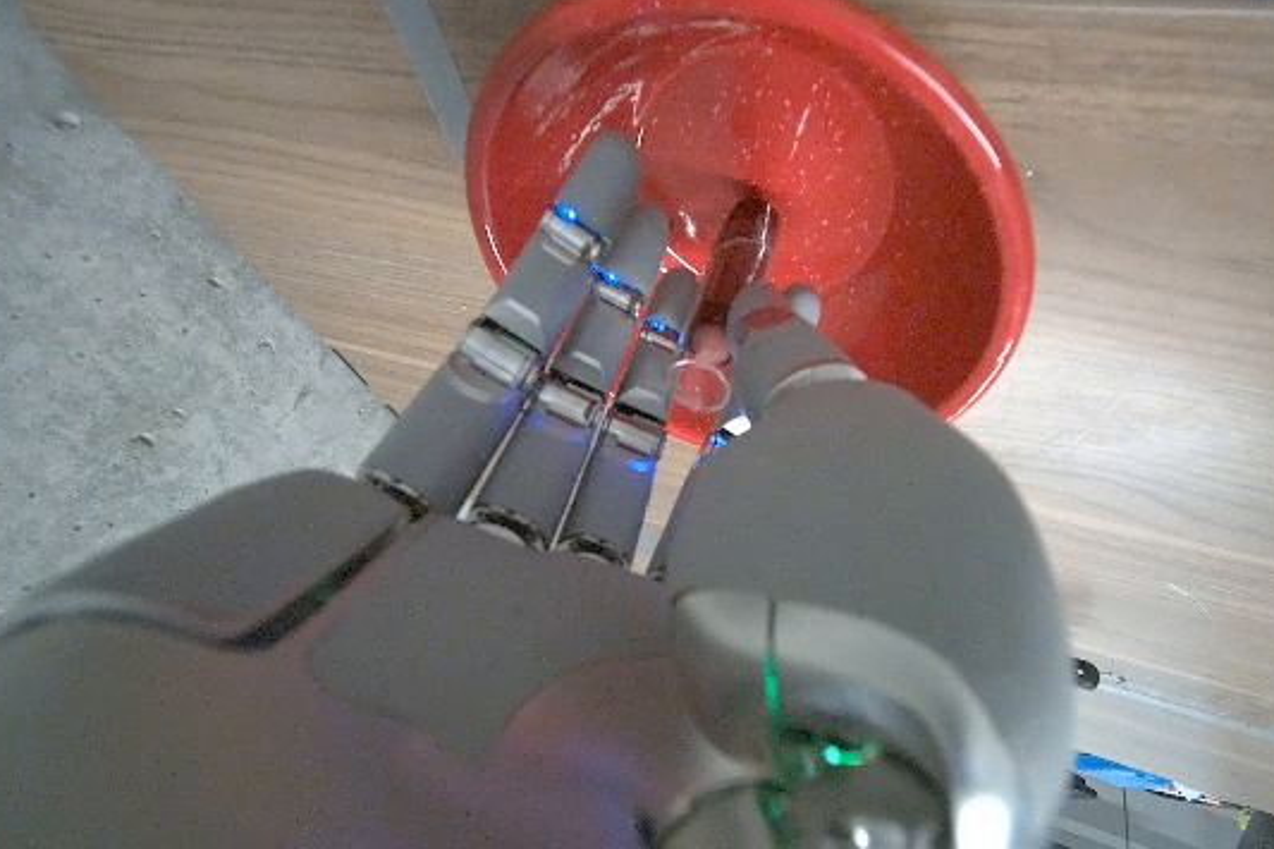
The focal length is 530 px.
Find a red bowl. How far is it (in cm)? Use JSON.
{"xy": [890, 154], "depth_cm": 16.2}
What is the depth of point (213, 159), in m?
0.27
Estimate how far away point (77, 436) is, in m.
0.29
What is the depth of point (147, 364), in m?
0.31
